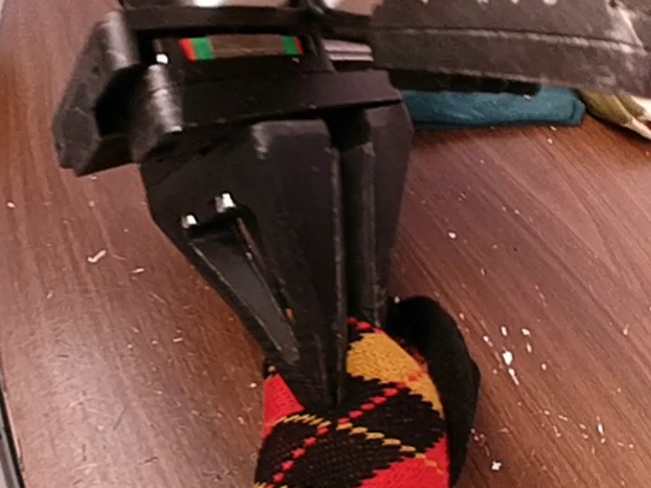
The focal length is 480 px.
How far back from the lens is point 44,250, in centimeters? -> 19.0 centimeters
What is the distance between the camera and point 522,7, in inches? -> 2.3 inches
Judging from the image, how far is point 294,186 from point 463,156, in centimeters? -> 16.2 centimeters
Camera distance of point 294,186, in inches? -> 4.2 inches
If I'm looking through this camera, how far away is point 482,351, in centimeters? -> 17.7 centimeters
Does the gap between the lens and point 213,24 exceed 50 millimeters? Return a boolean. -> true
